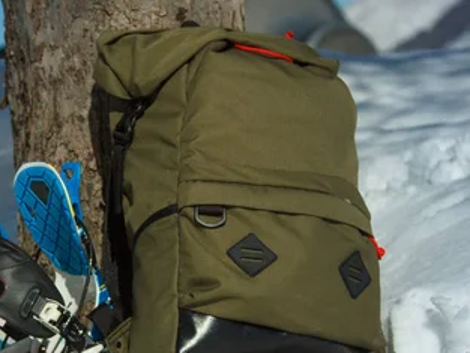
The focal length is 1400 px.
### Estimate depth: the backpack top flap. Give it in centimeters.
Maybe 188 centimetres.

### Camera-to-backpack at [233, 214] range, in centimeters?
Maybe 184 centimetres.

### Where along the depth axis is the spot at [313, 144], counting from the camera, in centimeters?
Approximately 190 centimetres.

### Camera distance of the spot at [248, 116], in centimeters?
Close to 186 centimetres.

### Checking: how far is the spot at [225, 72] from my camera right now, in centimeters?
187 centimetres or so.

